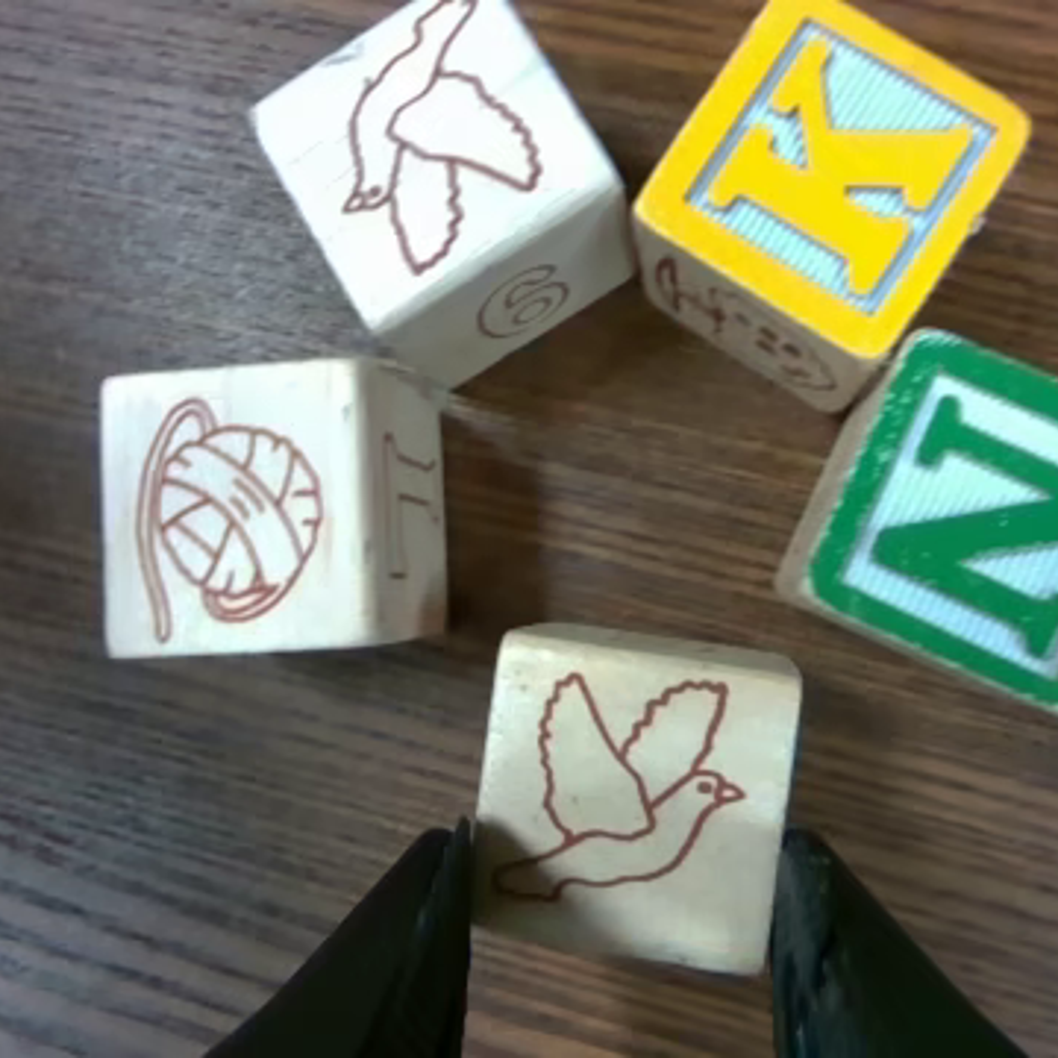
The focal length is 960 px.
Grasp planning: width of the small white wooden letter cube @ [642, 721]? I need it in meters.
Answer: 0.029m
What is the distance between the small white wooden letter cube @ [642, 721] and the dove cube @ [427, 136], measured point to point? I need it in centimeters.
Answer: 6.3cm
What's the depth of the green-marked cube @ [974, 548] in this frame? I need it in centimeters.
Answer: 9.1cm
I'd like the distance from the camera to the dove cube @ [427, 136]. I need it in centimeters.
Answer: 9.8cm
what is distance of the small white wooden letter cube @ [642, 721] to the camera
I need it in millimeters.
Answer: 93mm
